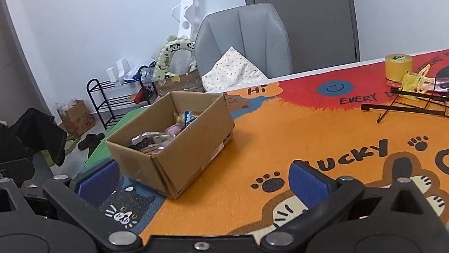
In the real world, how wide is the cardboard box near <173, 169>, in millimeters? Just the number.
236
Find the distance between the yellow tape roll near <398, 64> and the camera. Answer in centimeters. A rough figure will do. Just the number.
52
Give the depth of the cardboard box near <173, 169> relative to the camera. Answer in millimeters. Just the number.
423
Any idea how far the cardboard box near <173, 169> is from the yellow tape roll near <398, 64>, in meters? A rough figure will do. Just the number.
0.57
